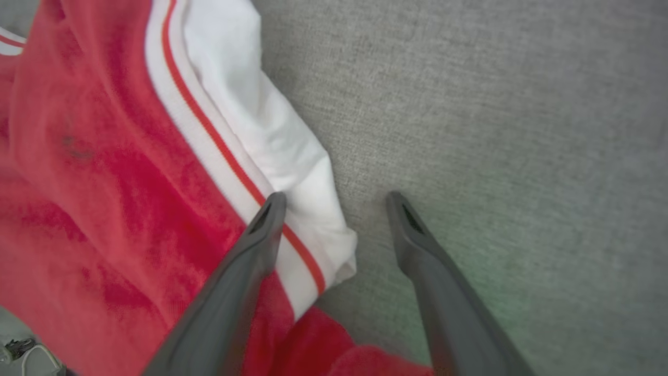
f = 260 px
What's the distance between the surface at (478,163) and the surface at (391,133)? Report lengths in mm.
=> 32 mm
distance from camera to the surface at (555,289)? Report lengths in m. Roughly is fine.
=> 0.08 m
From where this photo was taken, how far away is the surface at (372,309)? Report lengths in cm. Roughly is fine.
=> 10 cm
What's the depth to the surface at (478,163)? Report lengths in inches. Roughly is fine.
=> 3 in
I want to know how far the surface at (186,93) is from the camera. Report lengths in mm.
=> 98 mm
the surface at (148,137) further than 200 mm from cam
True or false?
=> false
